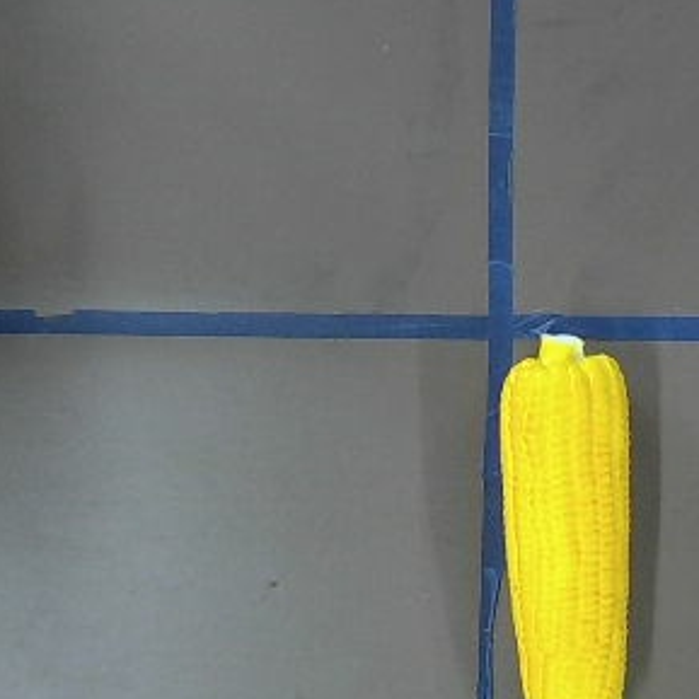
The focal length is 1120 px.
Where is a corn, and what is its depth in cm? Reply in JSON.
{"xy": [564, 400], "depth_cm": 41.8}
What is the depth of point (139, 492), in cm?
46.7
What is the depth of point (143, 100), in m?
0.445
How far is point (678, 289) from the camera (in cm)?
45.7
